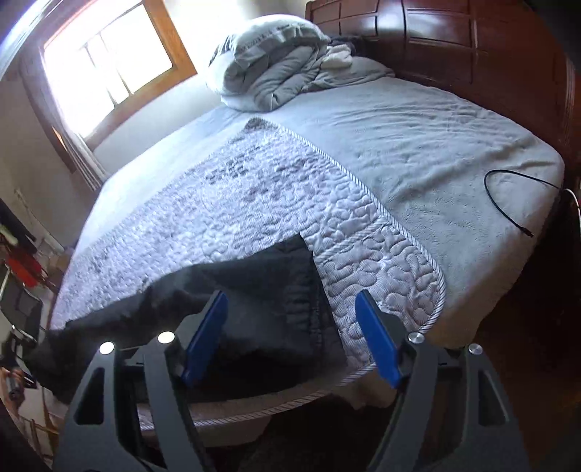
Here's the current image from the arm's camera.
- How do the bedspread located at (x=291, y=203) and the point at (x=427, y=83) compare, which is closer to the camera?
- the bedspread located at (x=291, y=203)
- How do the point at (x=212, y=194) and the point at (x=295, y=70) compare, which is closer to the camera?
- the point at (x=212, y=194)
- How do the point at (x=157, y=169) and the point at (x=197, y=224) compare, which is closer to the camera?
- the point at (x=197, y=224)
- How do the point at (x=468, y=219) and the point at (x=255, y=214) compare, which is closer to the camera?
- the point at (x=468, y=219)
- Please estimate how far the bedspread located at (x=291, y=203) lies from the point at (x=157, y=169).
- roughly 95.9 cm
